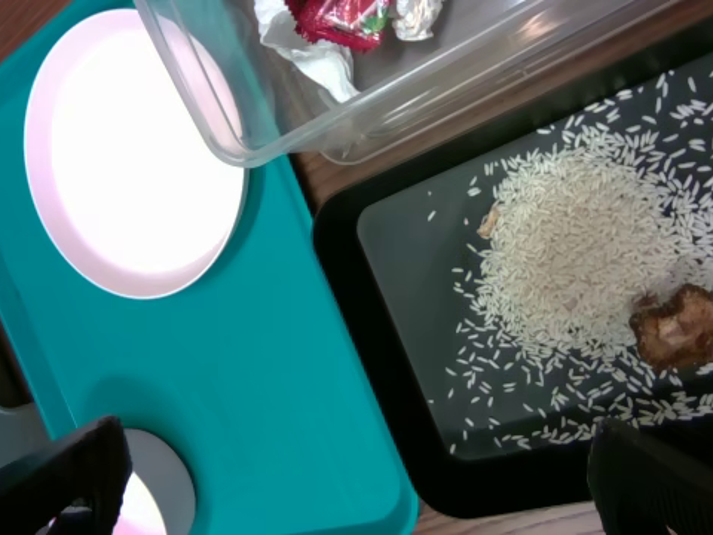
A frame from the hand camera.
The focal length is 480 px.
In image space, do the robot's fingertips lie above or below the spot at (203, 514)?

above

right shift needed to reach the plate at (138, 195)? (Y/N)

N

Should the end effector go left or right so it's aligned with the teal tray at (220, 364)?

left

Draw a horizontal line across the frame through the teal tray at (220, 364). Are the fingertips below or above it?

below

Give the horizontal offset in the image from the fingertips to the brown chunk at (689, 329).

right: 15.3 centimetres

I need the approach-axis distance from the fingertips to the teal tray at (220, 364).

roughly 21.2 centimetres

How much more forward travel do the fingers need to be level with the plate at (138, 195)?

roughly 25.6 centimetres

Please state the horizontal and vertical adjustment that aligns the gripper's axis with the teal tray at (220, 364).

left: 9.9 centimetres, then down: 13.7 centimetres

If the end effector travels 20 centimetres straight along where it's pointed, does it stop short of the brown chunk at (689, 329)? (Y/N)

N

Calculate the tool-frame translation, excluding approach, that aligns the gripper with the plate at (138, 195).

left: 15.5 centimetres, then down: 2.5 centimetres

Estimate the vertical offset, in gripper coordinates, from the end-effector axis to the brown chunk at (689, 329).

down: 4.7 centimetres

